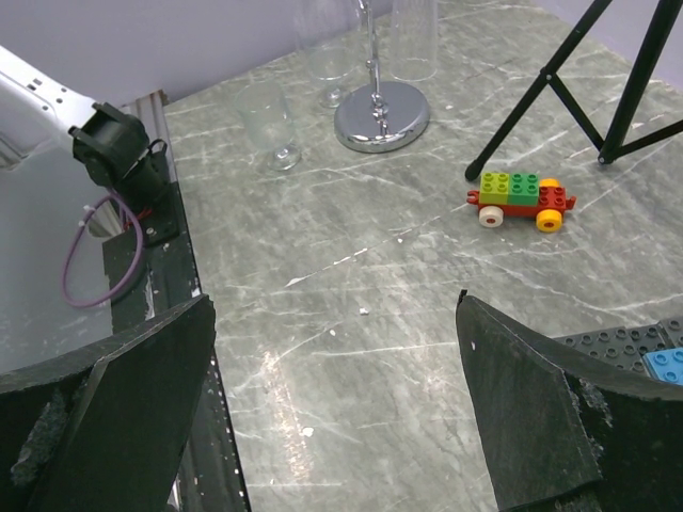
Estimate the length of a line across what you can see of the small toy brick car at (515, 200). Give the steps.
Physical span: about 12.0 cm
Edge pixels: (467, 196), (573, 206)
Apparent span = sqrt((573 - 467)^2 + (206 - 196)^2) = 106 px
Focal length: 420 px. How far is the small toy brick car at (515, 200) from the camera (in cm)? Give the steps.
Depth = focal length * physical span / apparent span = 420 * 12.0 / 106 = 47.5 cm
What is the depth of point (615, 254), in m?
0.46
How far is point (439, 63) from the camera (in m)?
0.71
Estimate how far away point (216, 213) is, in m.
0.61
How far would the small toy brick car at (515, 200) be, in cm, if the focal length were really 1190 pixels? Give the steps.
Depth = focal length * physical span / apparent span = 1190 * 12.0 / 106 = 134.7 cm
